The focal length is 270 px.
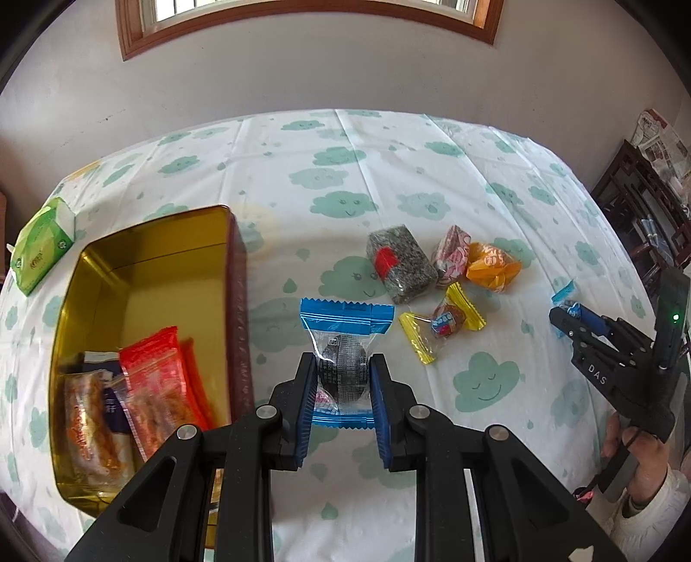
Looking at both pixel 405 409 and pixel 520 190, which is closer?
pixel 405 409

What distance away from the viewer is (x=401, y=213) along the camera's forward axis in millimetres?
265

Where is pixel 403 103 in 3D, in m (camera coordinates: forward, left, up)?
(0.918, -0.256, 0.821)

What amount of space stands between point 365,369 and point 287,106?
3.722ft

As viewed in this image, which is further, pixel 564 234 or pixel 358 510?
pixel 564 234

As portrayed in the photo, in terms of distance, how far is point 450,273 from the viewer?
19.7 cm

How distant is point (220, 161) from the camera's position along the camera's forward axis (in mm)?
303

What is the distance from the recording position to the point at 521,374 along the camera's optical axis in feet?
0.603

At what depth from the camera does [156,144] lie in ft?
1.137

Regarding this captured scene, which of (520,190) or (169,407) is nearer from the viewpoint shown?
(169,407)

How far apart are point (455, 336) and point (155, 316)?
0.841ft

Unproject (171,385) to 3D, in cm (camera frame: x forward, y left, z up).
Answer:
(13.4, 10.8, -5.7)

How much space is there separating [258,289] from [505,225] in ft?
0.934

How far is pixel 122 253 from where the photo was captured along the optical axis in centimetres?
19.1

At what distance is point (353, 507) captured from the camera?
0.133 metres

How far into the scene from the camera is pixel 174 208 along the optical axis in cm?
25.6

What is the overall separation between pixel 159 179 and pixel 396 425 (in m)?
0.407

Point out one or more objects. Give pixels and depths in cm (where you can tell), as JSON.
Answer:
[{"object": "gold-lined rectangular tin", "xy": [143, 276], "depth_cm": 20.8}, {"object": "dark cake", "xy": [345, 341], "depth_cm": 11.8}, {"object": "green tissue pack", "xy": [43, 241]}]
